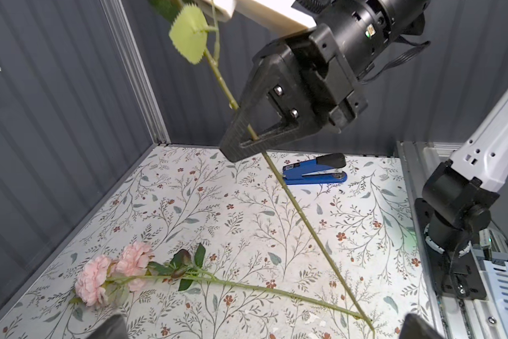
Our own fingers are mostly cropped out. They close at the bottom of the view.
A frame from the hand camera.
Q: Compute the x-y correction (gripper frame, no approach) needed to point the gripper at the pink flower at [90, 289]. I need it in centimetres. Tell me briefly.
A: Move 26.8 centimetres to the left and 26.4 centimetres down.
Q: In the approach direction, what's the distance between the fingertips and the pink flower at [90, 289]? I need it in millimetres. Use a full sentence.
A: The forward distance from the fingertips along the tool axis to the pink flower at [90, 289] is 245 millimetres.
